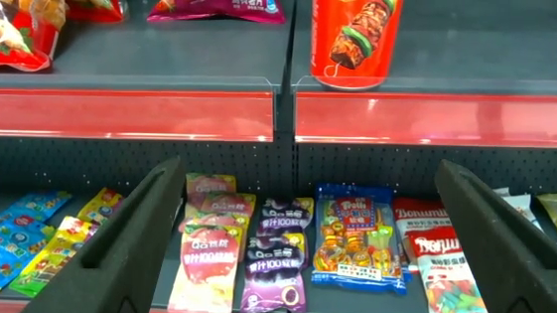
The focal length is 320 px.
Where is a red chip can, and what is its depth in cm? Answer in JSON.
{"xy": [354, 24], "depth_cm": 22.3}
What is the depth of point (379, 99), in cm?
24.6
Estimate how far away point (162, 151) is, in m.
0.676
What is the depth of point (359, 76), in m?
0.246
